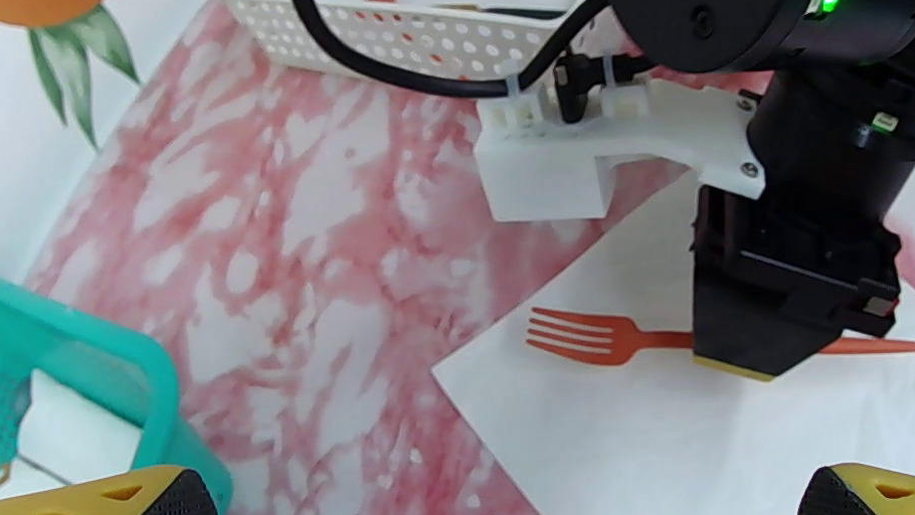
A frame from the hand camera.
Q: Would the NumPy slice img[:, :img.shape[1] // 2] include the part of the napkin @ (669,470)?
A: no
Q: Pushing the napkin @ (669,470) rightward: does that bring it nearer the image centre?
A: no
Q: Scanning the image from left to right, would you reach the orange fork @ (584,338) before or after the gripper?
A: after
